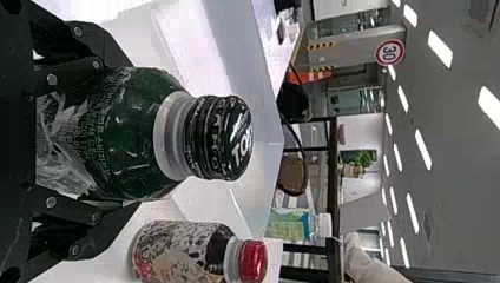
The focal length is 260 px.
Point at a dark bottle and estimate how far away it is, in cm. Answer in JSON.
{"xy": [186, 251], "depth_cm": 23.3}
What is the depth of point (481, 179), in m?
3.599
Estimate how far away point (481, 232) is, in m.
3.683
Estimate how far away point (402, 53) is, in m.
4.322
